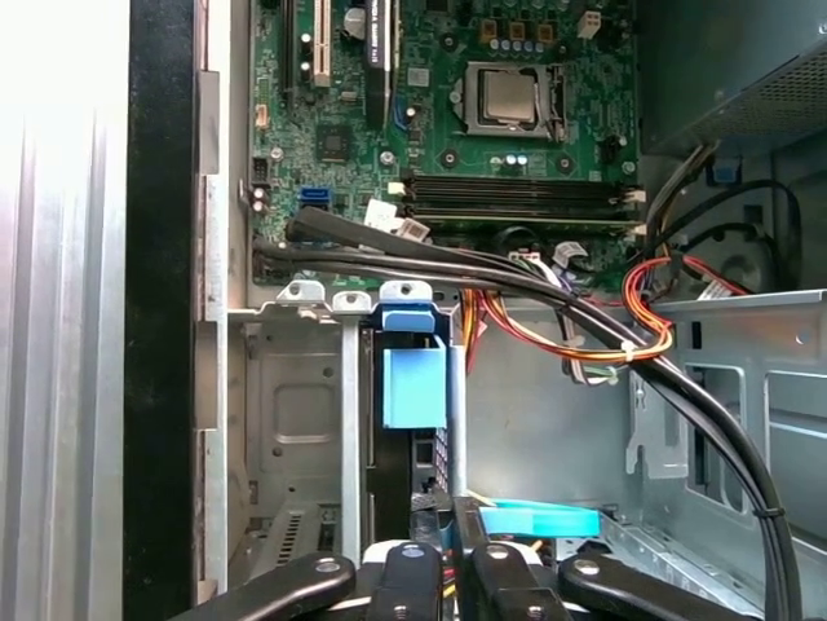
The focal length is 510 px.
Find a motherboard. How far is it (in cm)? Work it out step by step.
Position in the image: (478, 115)
Edges: (252, 137), (637, 137)
Span in the image = 637 - 252 = 385 px
True span ≈ 24.5 cm
Depth = focal length · true span / span in the image = 510 · 24.5 / 385 = 32.5 cm
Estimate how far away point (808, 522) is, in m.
0.213
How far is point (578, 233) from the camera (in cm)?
31.0
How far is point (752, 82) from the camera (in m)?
0.246
